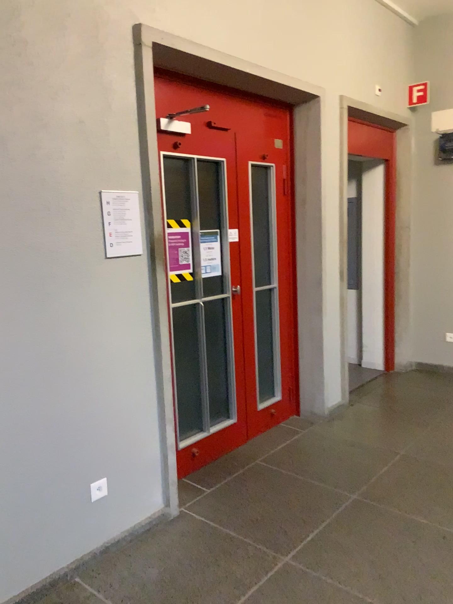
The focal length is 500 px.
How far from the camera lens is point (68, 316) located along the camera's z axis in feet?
7.05

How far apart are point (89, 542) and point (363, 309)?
3.39 m

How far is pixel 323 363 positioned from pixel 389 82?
8.34 feet

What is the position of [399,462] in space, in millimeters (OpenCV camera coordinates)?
(1090, 1052, 3143)

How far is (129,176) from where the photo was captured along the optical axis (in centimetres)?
235

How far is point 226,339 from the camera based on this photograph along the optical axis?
331 cm

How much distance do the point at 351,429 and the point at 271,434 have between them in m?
0.59

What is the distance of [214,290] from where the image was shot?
10.4ft

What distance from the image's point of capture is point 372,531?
8.07 feet

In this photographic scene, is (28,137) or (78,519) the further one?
(78,519)

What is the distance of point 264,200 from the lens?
3.57 metres

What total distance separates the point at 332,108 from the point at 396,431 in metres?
2.39

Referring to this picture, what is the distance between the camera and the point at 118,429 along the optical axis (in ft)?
7.84

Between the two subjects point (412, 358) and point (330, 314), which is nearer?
point (330, 314)

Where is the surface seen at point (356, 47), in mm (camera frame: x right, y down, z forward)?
(1019, -1935, 3893)

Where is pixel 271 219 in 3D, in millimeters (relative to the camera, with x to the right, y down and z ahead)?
(340, -564, 3711)

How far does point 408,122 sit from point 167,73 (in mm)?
2886

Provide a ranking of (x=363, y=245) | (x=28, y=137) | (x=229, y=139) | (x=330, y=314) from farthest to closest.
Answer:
(x=363, y=245) > (x=330, y=314) > (x=229, y=139) > (x=28, y=137)

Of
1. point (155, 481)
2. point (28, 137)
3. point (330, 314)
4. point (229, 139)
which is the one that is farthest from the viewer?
point (330, 314)

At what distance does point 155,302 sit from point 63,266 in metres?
0.51

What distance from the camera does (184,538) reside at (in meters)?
2.45

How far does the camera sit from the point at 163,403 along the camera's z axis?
101 inches
